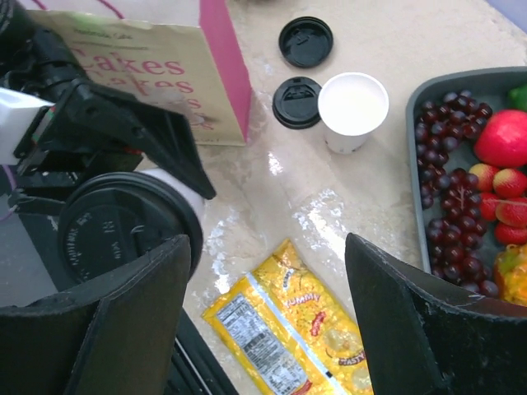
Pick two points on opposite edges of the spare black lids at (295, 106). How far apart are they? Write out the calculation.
Real size ~ 8.7 cm
Opposite edges: (295, 129), (296, 76)
Size in the image = sqrt((296 - 295)**2 + (129 - 76)**2) = 53 px
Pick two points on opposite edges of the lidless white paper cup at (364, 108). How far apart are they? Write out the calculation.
Real size ~ 8.7 cm
Opposite edges: (321, 119), (389, 103)
Size in the image = sqrt((389 - 321)**2 + (119 - 103)**2) = 70 px
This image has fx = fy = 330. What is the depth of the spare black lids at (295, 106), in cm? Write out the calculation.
Depth = focal length * real size / size in the image = 330 * 8.7 / 53 = 54.2 cm
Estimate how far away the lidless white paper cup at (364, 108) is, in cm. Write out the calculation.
Depth = focal length * real size / size in the image = 330 * 8.7 / 70 = 41.0 cm
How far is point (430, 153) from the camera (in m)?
0.445
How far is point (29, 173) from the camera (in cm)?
24.2
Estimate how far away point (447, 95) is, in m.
0.472
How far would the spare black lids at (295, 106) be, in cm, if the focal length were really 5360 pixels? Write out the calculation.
Depth = focal length * real size / size in the image = 5360 * 8.7 / 53 = 879.8 cm
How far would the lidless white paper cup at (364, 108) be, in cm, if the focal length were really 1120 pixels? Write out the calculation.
Depth = focal length * real size / size in the image = 1120 * 8.7 / 70 = 139.2 cm
